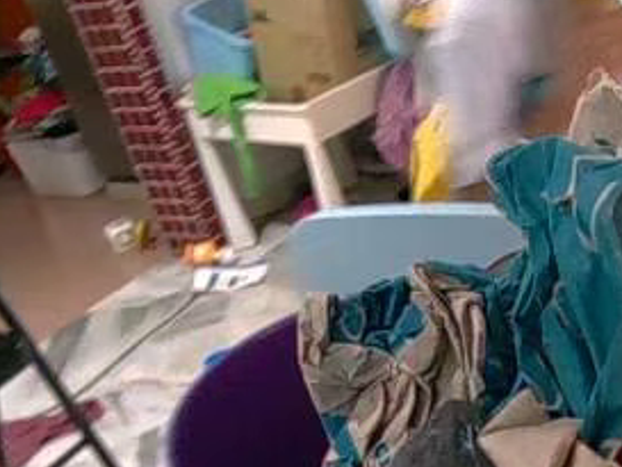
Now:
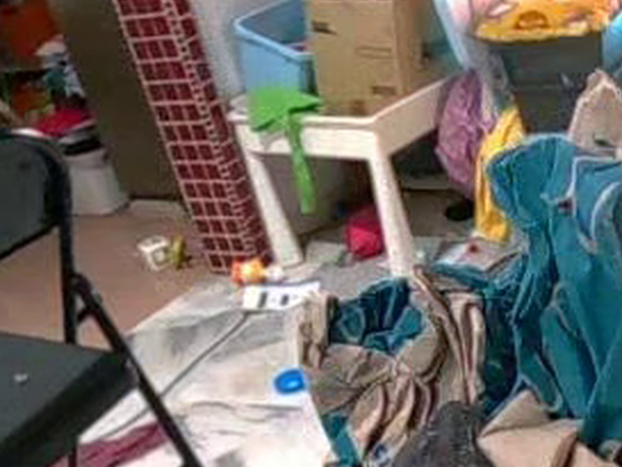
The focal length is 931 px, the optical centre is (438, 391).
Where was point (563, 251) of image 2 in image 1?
on the gripper
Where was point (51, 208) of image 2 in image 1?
out of view
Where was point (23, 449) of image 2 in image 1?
out of view
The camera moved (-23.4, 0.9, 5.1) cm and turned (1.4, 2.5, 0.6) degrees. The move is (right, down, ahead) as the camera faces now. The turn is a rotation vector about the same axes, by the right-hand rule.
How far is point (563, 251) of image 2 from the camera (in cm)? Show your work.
Match in image 1: it moves with the camera, so can't triangulate
Estimated depth ≈ 8.6 cm
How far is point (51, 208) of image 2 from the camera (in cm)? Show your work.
Match in image 1: out of view, so can't triangulate
Estimated depth ≈ 116.8 cm
